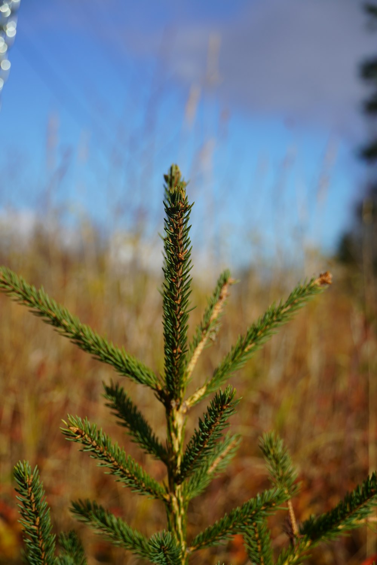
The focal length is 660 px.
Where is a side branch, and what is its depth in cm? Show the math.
Position in the image: (259, 334)
Endpoints: (186, 404), (327, 272)
Apparent size = sqrt((327 - 186)^2 + (404 - 272)^2) = 193 px
Physical size: about 13.5 cm
Distance = focal length * physical size / apparent size = 660 * 13.5 / 193 = 46.2 cm
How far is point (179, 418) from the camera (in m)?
0.450
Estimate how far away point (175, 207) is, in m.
0.366
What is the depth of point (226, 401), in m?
0.381
